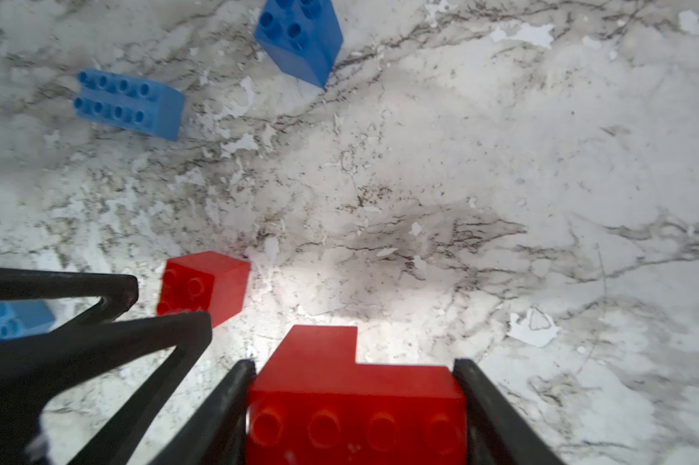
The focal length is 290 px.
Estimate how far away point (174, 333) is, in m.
0.10
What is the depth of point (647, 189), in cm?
15.3
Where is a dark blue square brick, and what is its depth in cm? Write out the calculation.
Position in the image: (297, 32)
Edge pixels: (260, 16), (340, 46)
Span in the image = sqrt((340 - 260)^2 + (46 - 16)^2) = 85 px
True span ≈ 4.7 cm
Depth = focal length * true span / span in the image = 290 * 4.7 / 85 = 16.0 cm
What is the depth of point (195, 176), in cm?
20.0
